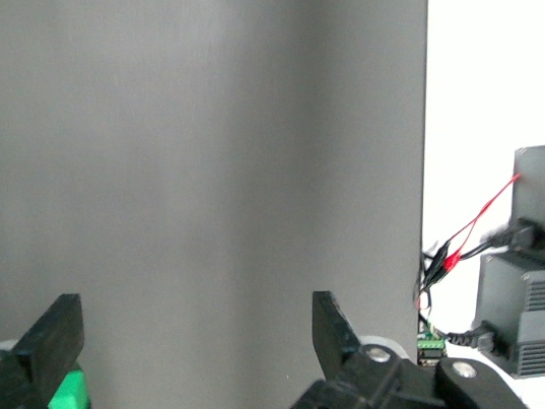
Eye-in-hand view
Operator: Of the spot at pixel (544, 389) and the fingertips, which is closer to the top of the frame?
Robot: the fingertips
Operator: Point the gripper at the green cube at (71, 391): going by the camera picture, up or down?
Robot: down
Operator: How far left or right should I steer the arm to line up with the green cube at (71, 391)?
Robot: 13.5 cm to the left
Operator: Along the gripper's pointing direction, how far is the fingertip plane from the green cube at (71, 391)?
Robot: 19.3 cm
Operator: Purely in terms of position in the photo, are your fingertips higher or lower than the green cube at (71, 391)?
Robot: higher
